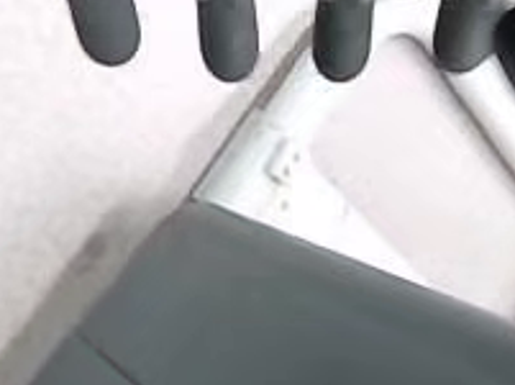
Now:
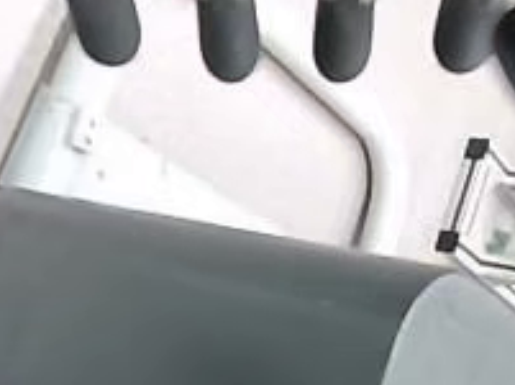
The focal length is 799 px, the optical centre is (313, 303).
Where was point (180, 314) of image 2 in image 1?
[364, 367]
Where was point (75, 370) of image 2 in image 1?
out of view
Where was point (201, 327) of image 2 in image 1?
out of view
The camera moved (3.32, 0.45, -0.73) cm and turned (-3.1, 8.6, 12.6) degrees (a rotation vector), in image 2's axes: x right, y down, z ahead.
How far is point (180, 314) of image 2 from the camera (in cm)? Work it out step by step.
In image 1: (364, 367)
Lens distortion: small
With the camera's turn undone = (364, 367) rotated by (3.1, -8.6, -12.6) degrees = (253, 324)
Disparity in x = 253 - 180 = 73 px
Pixels from centre = 253 - 313 = -60 px
Depth = (focal length * move right - pixels from centre * move ahead) / disparity = (799 * 3.32 - (-60) * (-0.73)) / 73 = (2652.68 - 43.8) / 73 = 2608.88 / 73 = 35.7 cm
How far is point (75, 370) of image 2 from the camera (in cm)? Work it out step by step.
In image 1: out of view, so can't triangulate
Estimated depth ~ 38.3 cm
